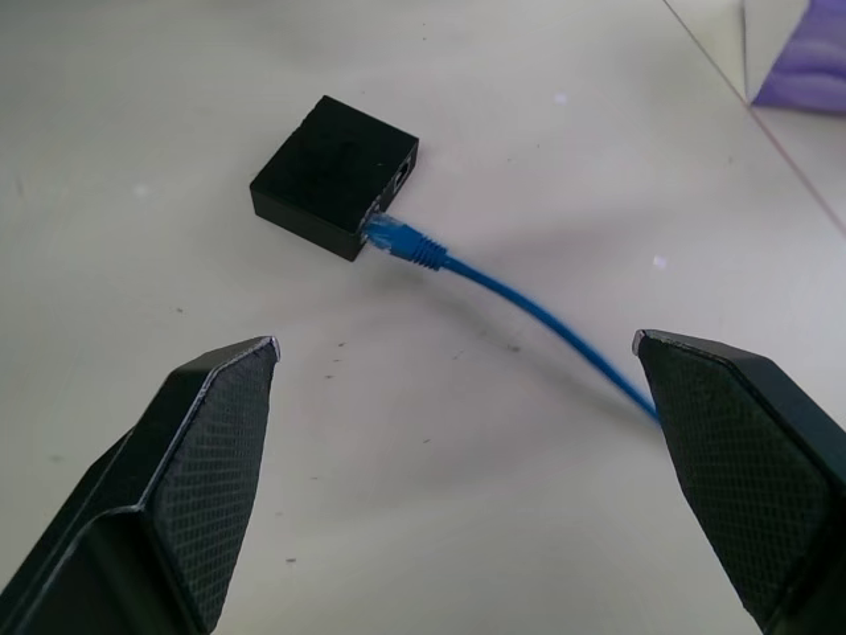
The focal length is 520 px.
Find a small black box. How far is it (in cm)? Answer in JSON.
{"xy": [339, 171], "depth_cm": 18.9}
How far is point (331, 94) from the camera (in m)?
0.216
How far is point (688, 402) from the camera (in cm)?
8.3
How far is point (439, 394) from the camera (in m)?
0.168
